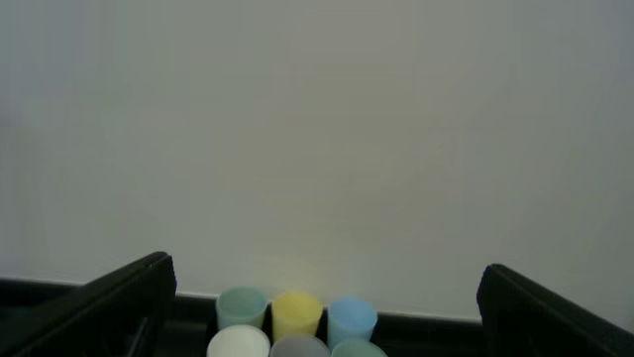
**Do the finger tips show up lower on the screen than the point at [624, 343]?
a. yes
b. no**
b

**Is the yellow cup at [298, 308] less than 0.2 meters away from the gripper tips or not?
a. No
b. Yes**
a

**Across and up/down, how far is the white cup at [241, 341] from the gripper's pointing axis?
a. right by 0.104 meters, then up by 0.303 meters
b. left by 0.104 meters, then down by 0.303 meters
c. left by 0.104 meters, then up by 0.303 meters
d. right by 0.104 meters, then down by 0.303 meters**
b

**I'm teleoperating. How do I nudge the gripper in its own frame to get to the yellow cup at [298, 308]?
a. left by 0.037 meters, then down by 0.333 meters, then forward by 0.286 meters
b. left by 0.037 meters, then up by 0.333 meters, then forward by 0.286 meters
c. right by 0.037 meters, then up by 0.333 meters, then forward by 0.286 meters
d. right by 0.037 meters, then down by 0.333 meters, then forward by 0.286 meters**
a

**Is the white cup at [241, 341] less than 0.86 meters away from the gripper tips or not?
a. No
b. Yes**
b

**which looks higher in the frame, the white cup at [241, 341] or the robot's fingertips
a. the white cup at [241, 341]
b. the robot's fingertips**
b

